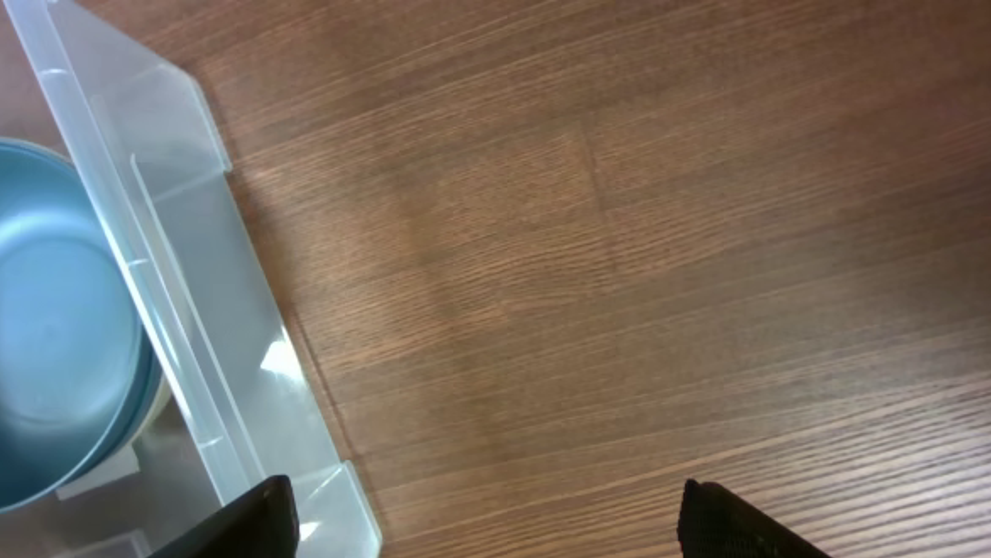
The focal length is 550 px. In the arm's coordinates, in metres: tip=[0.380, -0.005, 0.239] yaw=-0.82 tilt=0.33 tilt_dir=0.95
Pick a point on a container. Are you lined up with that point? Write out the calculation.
Container: at (95, 100)
Going straight down, the gripper lands at: (530, 316)
Error right in the image ≈ -0.178 m
Error up in the image ≈ 0.102 m
Image right, in the arm's axes = (cos(yaw), sin(yaw)) = (cos(-0.82), sin(-0.82)) = (0.682, -0.731)
Image up, in the arm's axes = (-sin(yaw), cos(yaw)) = (0.731, 0.682)
Move = error right × image right + error up × image up = -0.178 × (0.682, -0.731) + 0.102 × (0.731, 0.682) = (-0.047, 0.200) m
Target = tip + move = (0.380, -0.005) + (-0.047, 0.200) = (0.333, 0.195) m
Length of the move = √((-0.047)² + 0.200²) = 0.205 m
Lined up (within 0.02 m)? 0.205 ≥ 0.02, so no
